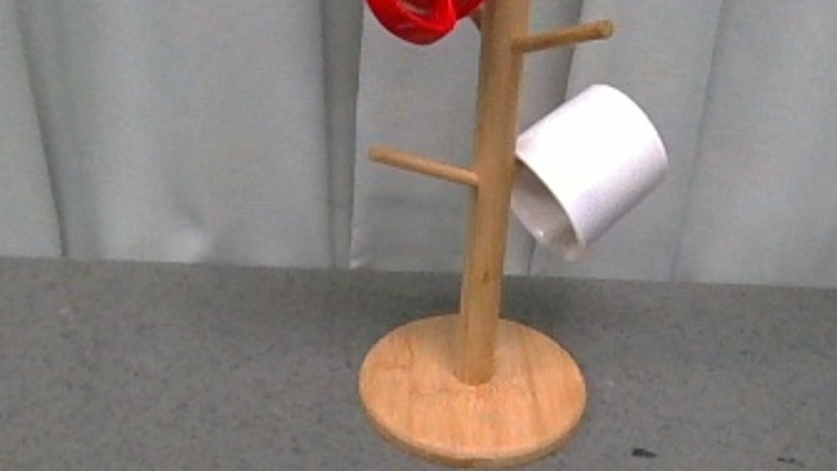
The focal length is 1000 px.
More than 3 cm wide: is that true of the cup at pixel x=591, y=158? (Y/N)
Answer:
Y
Roughly how long would you say the cup at pixel x=591, y=158 is? In centimeters, please. Round it. Answer in a sentence.
Answer:
At its longest, the cup at pixel x=591, y=158 measures roughly 9 cm.
Let me know the depth of the cup at pixel x=591, y=158. In centimeters, please. Round it. Answer in a sentence.
Answer:
Relative to the camera, the cup at pixel x=591, y=158 sits at a depth of 49 cm.
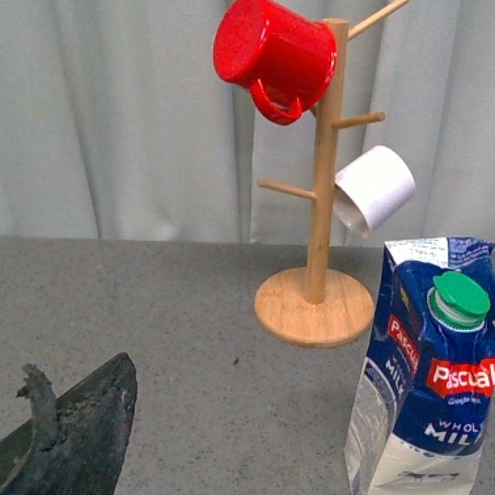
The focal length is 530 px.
More than 4 cm wide: is that true of the red mug? (Y/N)
Answer:
Y
Let me know the depth of the red mug. In centimeters, please. Round it. Answer in a sentence.
Answer:
Relative to the camera, the red mug sits at a depth of 37 cm.
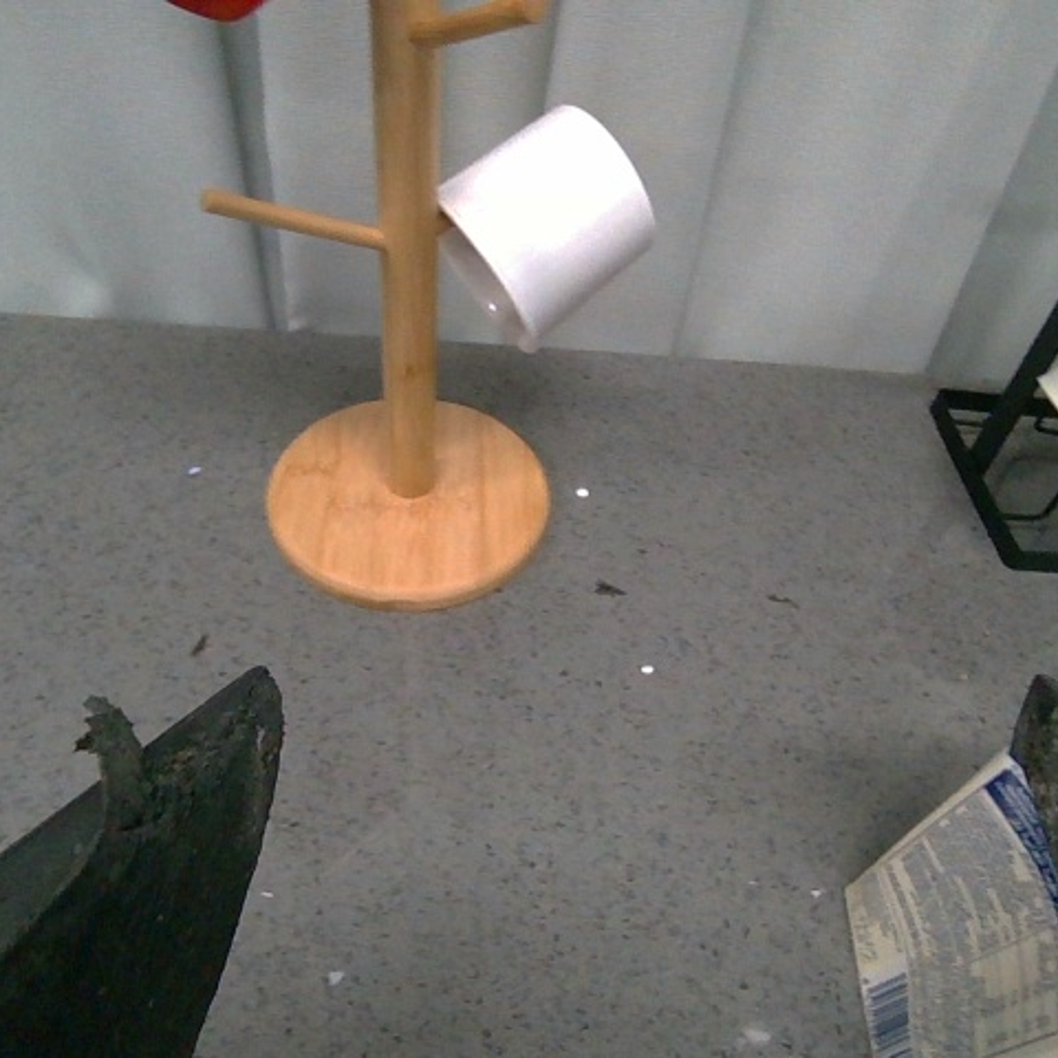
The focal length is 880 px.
Let me know the depth of the wooden mug tree. In centimeters, please. Round it. Answer in a sentence.
Answer:
Relative to the camera, the wooden mug tree sits at a depth of 40 cm.
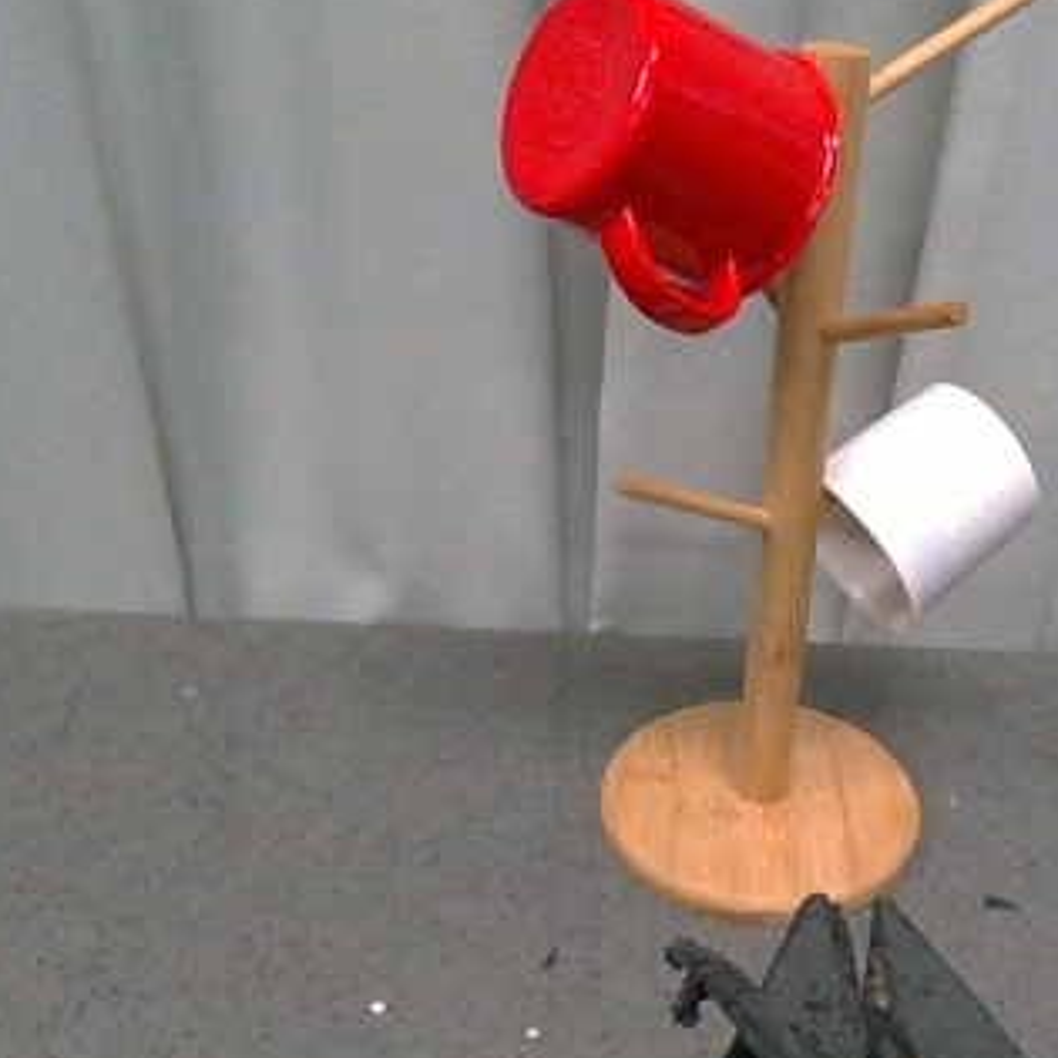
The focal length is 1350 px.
Let me know the depth of the red mug. In centimeters, please. Round it. Answer in a sentence.
Answer:
Relative to the camera, the red mug sits at a depth of 34 cm.
